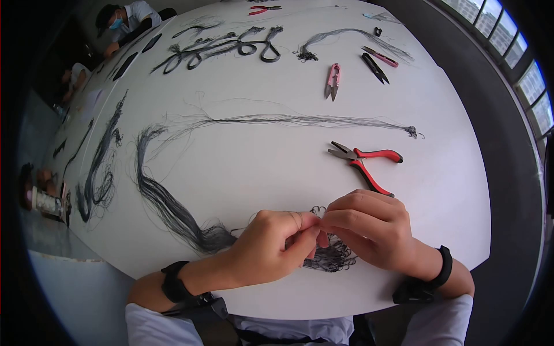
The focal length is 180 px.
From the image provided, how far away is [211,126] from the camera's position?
0.890ft

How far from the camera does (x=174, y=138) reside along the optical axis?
26.7cm

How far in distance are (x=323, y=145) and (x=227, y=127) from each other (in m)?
0.154

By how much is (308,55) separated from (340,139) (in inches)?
8.43

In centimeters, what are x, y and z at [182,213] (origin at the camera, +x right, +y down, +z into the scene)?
(-16.1, 5.8, 22.9)

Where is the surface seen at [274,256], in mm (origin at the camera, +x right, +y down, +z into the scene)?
(-13, 70, 140)

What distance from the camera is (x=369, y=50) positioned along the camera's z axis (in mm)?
330

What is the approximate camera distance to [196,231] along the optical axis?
224 mm

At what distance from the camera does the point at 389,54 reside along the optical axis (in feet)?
1.085

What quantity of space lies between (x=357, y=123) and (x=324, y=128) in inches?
2.35

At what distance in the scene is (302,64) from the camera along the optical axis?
30.9 centimetres

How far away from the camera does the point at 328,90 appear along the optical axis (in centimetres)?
28.7

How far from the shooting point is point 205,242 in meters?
0.216

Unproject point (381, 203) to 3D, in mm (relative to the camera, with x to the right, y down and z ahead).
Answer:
(81, 25, 139)

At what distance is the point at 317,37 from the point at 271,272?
487 mm

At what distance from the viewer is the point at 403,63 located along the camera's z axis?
32.4cm

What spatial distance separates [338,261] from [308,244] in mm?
90
